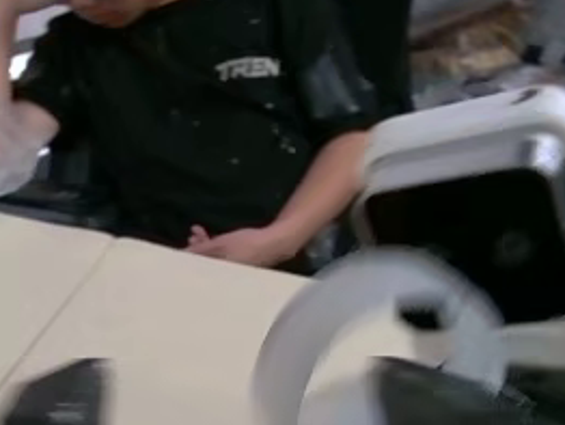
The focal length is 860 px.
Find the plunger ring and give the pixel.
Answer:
(369, 303)

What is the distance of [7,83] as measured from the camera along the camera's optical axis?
40.07 inches

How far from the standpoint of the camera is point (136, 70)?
1102 mm

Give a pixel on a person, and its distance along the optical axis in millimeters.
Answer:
(158, 61), 1095 millimeters

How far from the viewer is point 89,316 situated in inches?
22.67

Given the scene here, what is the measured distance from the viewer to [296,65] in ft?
3.669

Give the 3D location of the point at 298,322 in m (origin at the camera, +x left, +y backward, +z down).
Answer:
(-0.003, -0.181, 0.023)

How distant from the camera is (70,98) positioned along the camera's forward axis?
3.656 feet

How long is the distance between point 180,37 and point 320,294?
951 millimetres

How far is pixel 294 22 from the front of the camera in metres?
1.117

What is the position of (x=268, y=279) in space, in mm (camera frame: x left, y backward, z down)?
(12, -708, 56)

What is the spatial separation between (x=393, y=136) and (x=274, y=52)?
94.1cm

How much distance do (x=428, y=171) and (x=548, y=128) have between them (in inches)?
0.94

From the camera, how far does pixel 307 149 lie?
3.700 ft

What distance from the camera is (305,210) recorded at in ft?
3.473

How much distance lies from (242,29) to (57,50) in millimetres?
241
